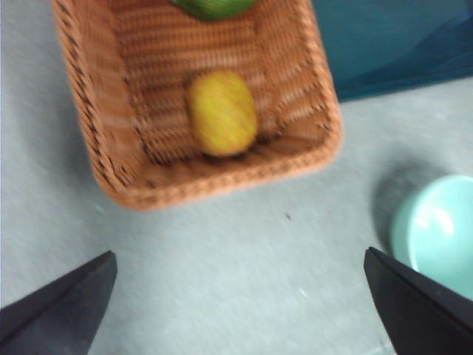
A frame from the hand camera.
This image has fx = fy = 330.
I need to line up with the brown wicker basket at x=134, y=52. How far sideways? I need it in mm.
Left by 96 millimeters
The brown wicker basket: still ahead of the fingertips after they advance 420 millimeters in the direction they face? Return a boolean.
False
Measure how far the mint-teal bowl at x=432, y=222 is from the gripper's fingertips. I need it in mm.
316 millimeters
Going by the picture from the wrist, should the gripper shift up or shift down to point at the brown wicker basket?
Up
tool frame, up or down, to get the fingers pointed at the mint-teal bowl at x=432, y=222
Down
